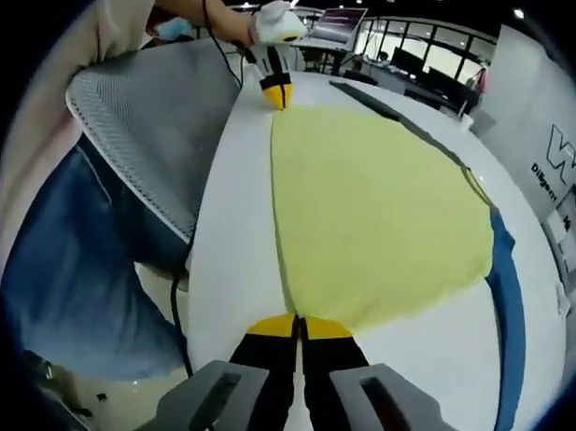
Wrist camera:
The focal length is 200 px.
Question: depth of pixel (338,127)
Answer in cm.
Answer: 30.0

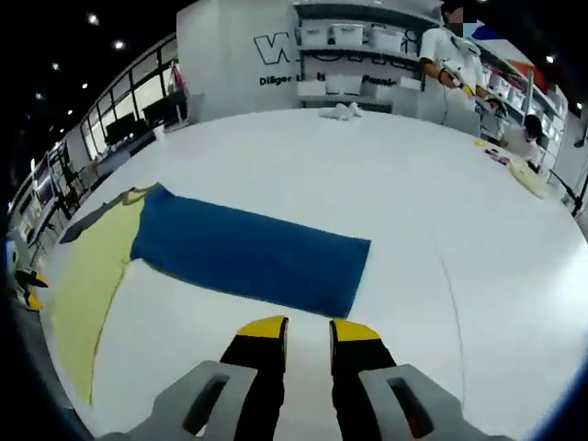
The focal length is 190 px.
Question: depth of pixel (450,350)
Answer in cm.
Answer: 10.6

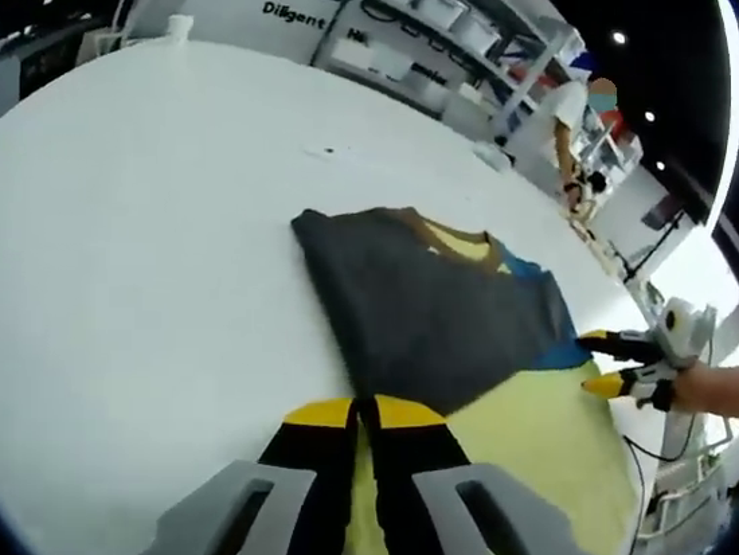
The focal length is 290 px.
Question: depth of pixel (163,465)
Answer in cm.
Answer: 6.9

